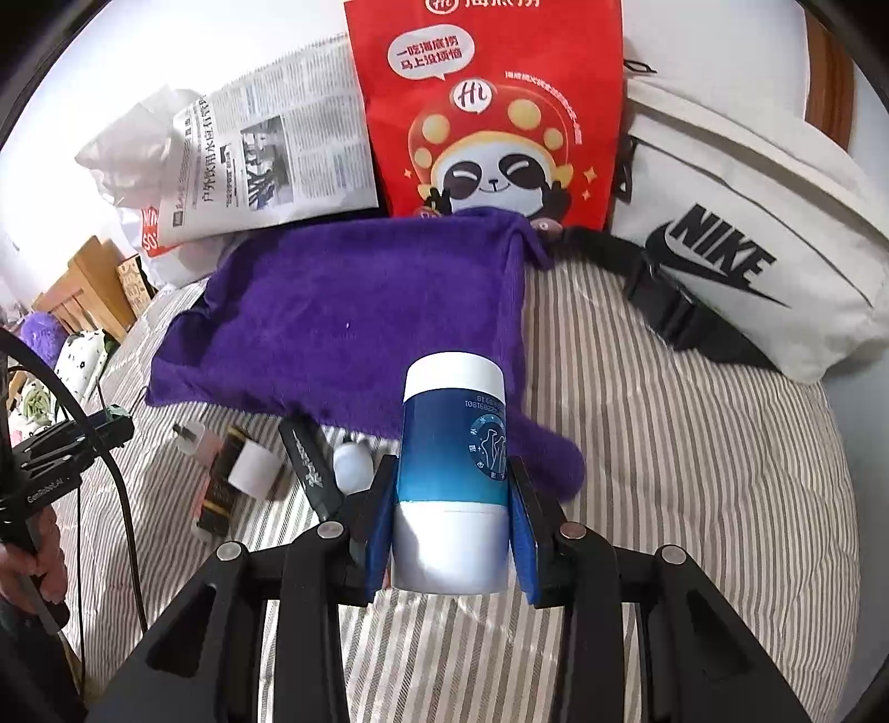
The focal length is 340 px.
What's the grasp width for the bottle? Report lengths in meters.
Approximately 0.033 m.
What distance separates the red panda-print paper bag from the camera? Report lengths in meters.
Roughly 0.224 m.
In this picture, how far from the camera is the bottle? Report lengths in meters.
0.091 m.
